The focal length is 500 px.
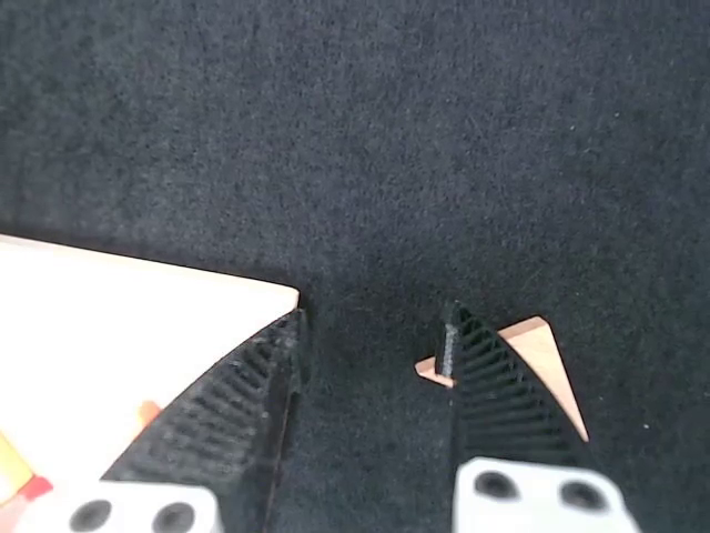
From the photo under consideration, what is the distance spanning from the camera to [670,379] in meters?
0.138

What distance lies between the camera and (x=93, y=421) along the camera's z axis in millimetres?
131

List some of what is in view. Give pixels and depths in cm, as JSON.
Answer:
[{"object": "pale pink triangle", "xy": [544, 355], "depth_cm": 12.8}]

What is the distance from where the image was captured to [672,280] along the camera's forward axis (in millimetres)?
134

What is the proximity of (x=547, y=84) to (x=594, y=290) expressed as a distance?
0.180ft

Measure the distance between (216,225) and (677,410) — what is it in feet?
0.442

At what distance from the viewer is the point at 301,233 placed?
13.1 cm

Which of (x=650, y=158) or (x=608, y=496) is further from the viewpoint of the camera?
(x=650, y=158)

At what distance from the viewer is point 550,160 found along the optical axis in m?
0.130

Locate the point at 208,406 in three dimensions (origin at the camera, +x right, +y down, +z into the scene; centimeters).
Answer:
(-2.7, 2.8, 9.6)

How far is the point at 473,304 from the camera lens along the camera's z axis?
5.29 inches

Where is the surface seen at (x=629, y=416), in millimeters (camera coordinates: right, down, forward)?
(77, 43, 139)

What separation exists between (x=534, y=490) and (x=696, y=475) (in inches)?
3.91

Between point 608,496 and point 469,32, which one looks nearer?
point 608,496

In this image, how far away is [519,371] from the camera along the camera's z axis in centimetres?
10.4

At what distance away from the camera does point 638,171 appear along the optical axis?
13.1 centimetres

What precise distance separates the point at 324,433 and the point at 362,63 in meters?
0.098
